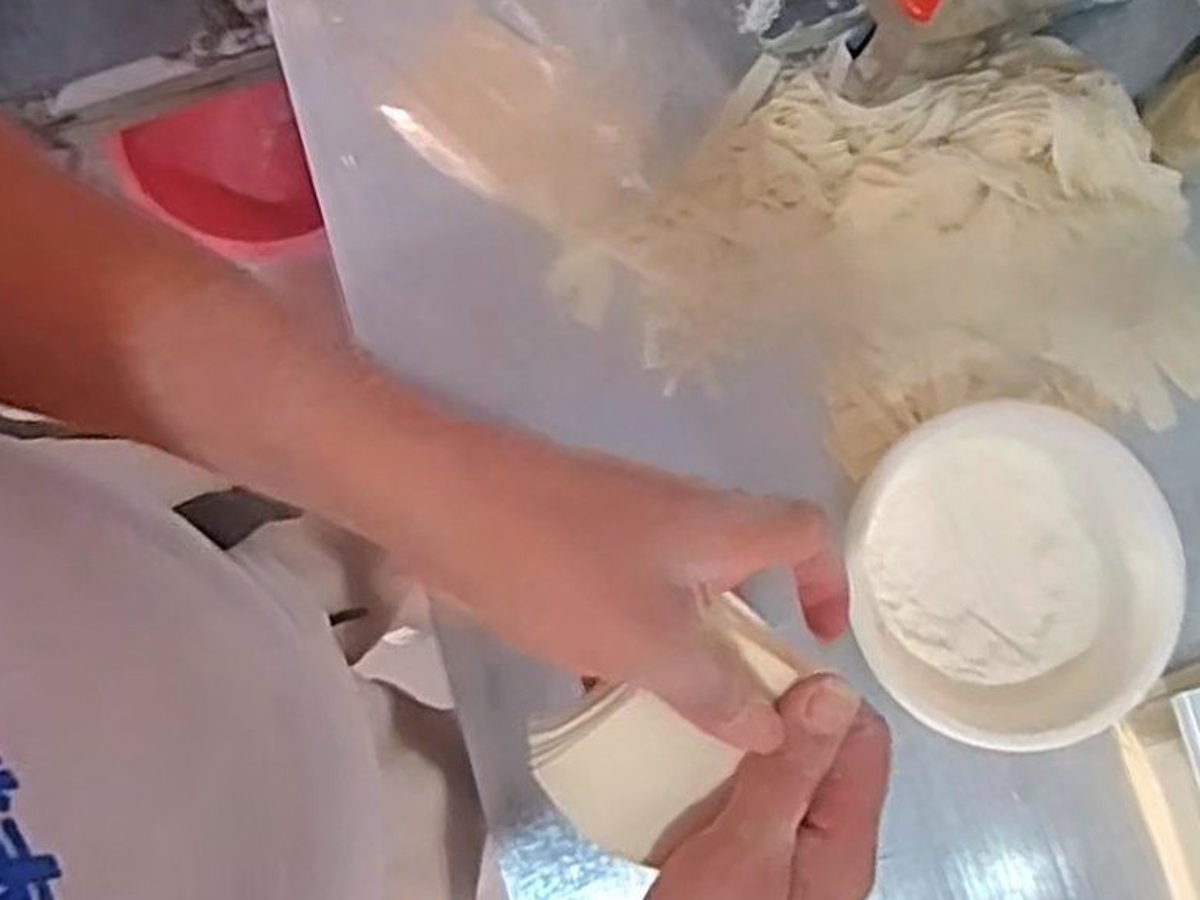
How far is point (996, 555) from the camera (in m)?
0.589
